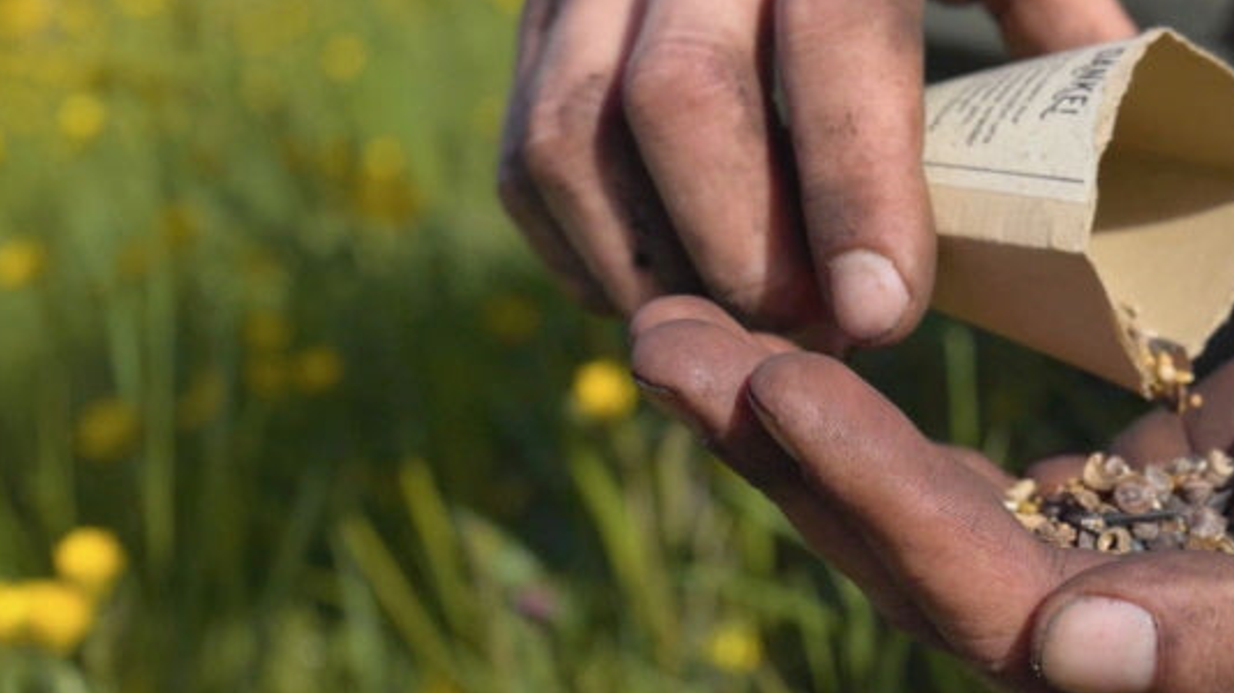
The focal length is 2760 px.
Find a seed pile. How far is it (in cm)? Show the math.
Position in the image: (1133, 507)
Edges: (1011, 511), (1228, 500)
Span in the image = √((1228 - 1011)² + (511 - 500)²) = 217 px
Actual span ≈ 3.8 cm
Depth = focal length · actual span / span in the image = 2760 · 3.8 / 217 = 48.3 cm
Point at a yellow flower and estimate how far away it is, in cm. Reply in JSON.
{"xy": [33, 613], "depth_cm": 50.6}
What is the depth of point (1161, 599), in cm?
39.0
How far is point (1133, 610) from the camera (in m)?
0.388
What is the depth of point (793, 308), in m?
0.493
